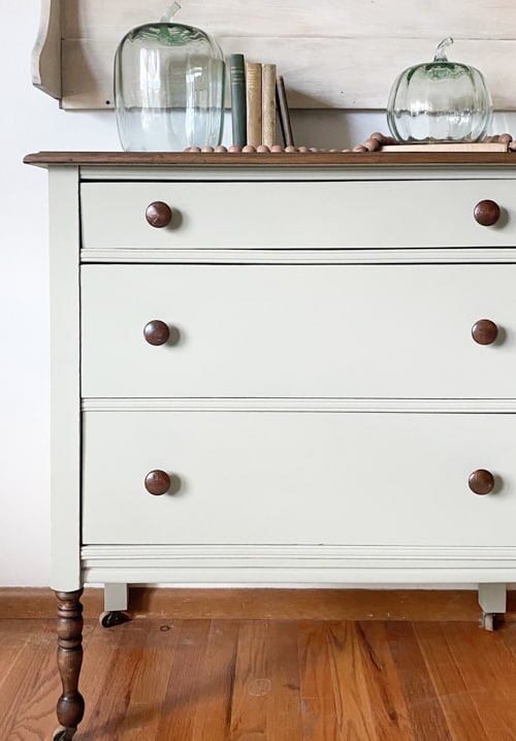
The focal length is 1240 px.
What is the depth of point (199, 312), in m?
1.890
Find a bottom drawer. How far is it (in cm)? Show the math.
Pixel: (299, 479)
Edge pixels: (86, 476), (513, 479)
Apparent size = √((513 - 86)² + (479 - 476)²) = 427 px
Actual size ≈ 66.2 cm
Distance = focal length · actual size / apparent size = 1240 · 66.2 / 427 = 192.2 cm
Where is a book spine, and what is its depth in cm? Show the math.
Pixel: (238, 99)
Edge pixels: (236, 54), (239, 146)
Apparent size = √((239 - 236)² + (146 - 54)²) = 92 px
Actual size ≈ 16.0 cm
Distance = focal length · actual size / apparent size = 1240 · 16.0 / 92 = 215.7 cm
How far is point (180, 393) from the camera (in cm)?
190.6
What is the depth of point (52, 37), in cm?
222.6
